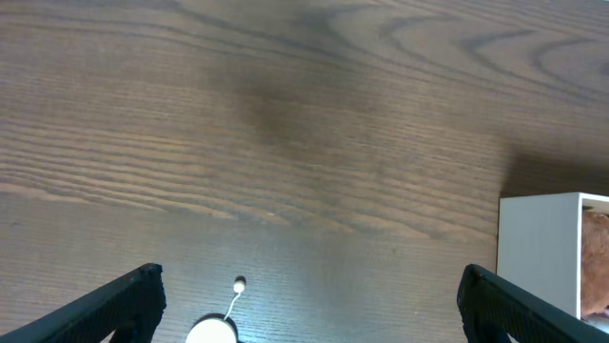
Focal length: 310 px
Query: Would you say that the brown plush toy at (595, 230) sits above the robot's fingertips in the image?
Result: Yes
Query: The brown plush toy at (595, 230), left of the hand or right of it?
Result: Right
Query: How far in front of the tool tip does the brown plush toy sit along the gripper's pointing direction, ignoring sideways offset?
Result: 166 mm
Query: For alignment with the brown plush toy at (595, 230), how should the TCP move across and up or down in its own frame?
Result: Right 273 mm / down 104 mm
